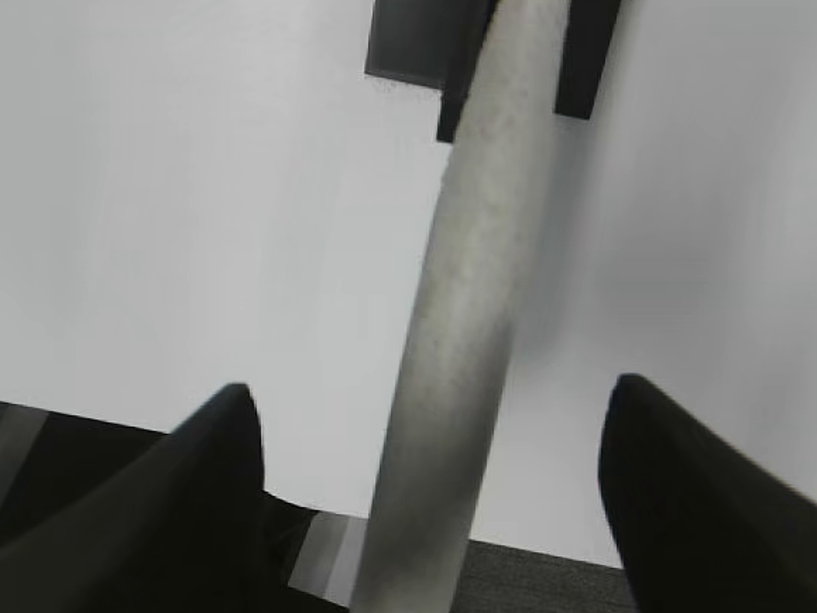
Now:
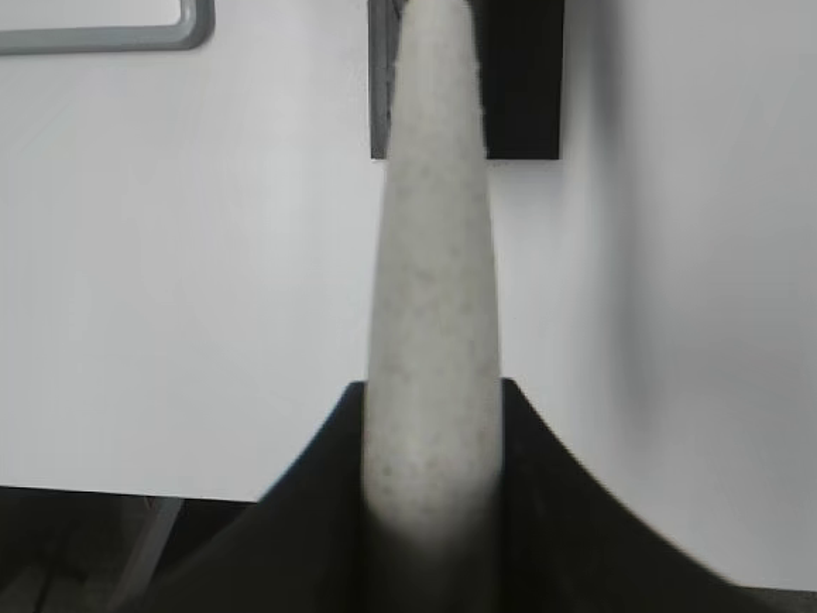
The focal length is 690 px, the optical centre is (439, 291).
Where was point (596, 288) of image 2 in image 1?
[599, 268]
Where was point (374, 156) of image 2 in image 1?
[368, 71]
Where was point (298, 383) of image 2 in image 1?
[236, 316]
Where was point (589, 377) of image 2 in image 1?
[568, 360]
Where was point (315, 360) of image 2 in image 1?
[260, 295]
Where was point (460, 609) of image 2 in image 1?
moved
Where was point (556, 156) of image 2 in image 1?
[591, 109]
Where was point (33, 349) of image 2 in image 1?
out of view
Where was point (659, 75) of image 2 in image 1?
[735, 33]
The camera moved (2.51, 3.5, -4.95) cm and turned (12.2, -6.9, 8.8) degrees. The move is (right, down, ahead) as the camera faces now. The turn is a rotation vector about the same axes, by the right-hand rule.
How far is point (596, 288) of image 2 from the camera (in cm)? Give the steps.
Same point in image 1: (599, 268)
Lens distortion: small
Corrected for the turn = (599, 268) rotated by (-12.2, 6.9, -8.8) degrees = (698, 385)
Parallax in x = 698 - 596 = 102 px
Pixels from centre = 698 - 439 = 259 px
Depth = (focal length * move right - pixels from centre * move ahead) / parallax = (690 * 2.51 - 259 * (-4.95)) / 102 = (1731.9 - (-1282.05)) / 102 = 3013.95 / 102 = 29.5 cm
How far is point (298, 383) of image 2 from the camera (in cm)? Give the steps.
Same point in image 1: (236, 316)
Lens distortion: small
Corrected for the turn = (236, 316) rotated by (-12.2, 6.9, -8.8) degrees = (336, 489)
Parallax in y = 489 - 383 = 106 px
Pixels from centre = 489 - 291 = 198 px
Depth = (focal length * move down - pixels from centre * move ahead) / parallax = (690 * 3.5 - 198 * (-4.95)) / 106 = (2415 - (-980.1)) / 106 = 3395.1 / 106 = 32.0 cm
